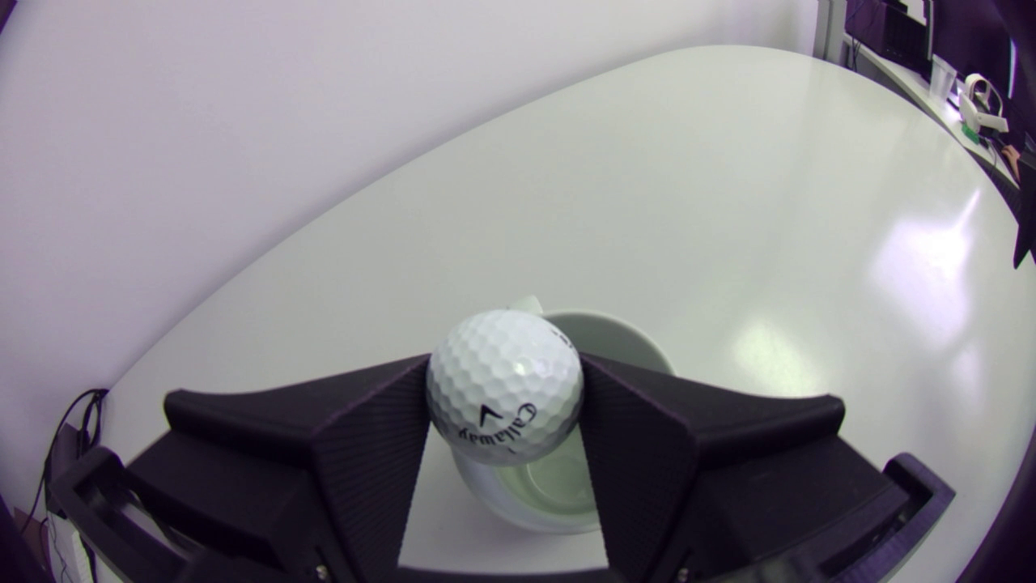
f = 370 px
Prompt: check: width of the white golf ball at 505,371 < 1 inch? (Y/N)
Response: N

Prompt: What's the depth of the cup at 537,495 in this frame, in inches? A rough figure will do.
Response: 7 inches

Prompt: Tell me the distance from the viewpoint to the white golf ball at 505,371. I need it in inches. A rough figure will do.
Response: 4 inches

